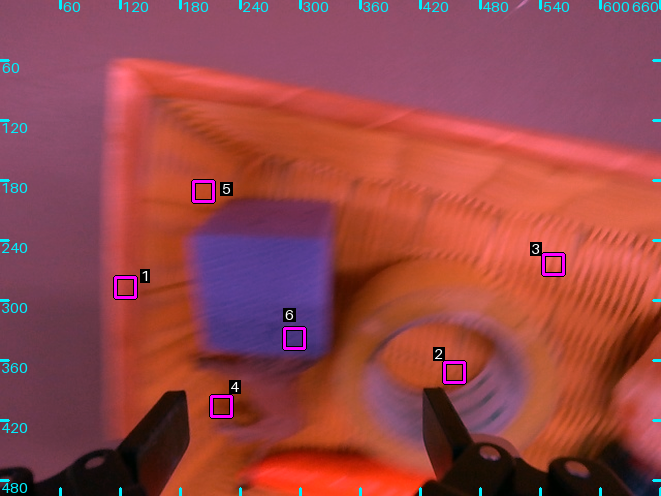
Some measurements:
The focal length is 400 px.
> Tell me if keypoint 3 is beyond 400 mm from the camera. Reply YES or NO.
NO
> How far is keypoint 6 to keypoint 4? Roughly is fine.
approximately 118 mm
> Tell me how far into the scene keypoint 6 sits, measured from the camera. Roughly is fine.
approximately 181 mm
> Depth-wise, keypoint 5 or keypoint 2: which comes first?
keypoint 5
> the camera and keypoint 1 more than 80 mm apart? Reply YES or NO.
YES
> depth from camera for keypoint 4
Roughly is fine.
approximately 264 mm
